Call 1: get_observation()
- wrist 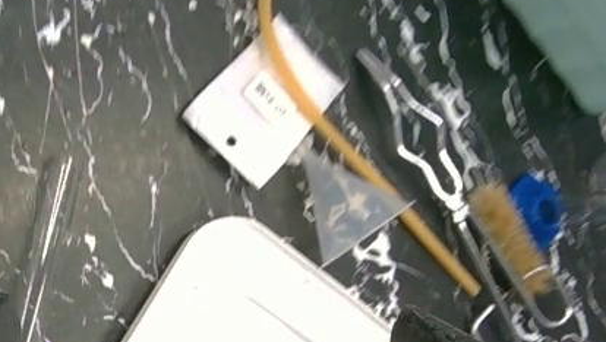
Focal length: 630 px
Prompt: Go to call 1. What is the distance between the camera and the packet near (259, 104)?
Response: 36.1 cm

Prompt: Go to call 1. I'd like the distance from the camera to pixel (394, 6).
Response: 44.1 cm

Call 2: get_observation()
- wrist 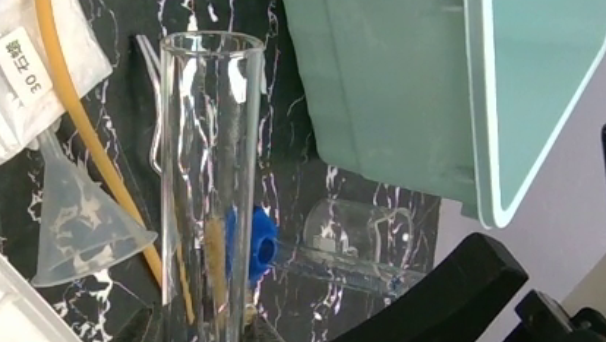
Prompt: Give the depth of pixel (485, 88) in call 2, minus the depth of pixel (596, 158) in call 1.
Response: -15.5 cm

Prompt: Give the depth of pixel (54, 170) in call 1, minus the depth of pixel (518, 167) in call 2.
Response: -16.6 cm

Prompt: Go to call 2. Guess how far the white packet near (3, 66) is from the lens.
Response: 25.9 cm

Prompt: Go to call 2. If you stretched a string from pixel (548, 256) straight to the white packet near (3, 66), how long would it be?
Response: 62.7 cm

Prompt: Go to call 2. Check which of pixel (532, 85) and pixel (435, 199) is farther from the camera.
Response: pixel (435, 199)

